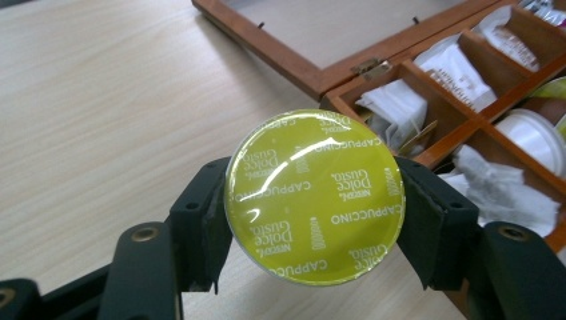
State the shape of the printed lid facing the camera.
Round, like a flat disc.
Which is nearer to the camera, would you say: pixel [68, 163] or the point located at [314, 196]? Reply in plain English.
The point located at [314, 196] is the nearer one.
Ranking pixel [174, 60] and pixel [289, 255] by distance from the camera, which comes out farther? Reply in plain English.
Pixel [174, 60].
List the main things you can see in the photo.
A coffee capsule, black gripper fingers, a wooden box with compartments holding packets and crumpled white paper or tissue, and a pale tabletop.
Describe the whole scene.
A black gripper holds a coffee capsule with a yellow-green printed lid above a pale wood-grain table. An open wooden box with a hinged lid sits at the upper right. Its compartments hold white packets, crumpled white material and other small items.
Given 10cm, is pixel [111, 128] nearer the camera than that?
no
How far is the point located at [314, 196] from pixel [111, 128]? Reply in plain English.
About 19.0cm apart.
